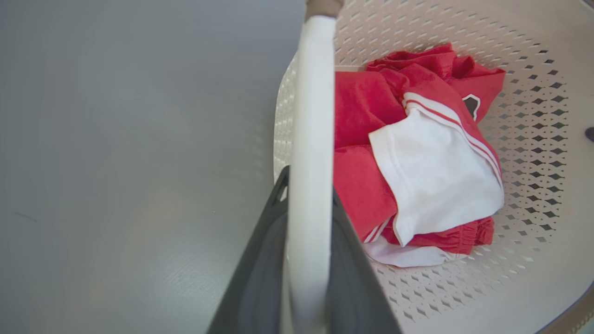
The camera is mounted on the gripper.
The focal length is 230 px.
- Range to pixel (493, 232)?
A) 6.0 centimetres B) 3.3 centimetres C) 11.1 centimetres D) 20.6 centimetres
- D
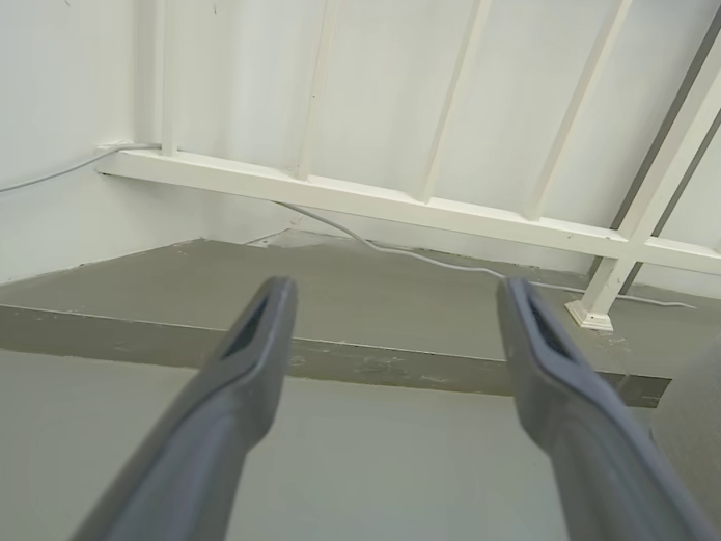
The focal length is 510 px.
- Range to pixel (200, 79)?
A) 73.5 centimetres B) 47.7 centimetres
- A
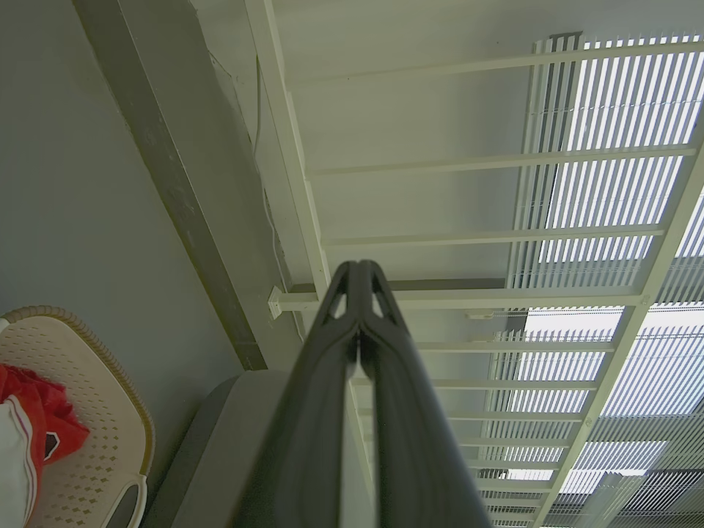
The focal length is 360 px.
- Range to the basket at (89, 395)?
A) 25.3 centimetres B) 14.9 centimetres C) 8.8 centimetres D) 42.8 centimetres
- D
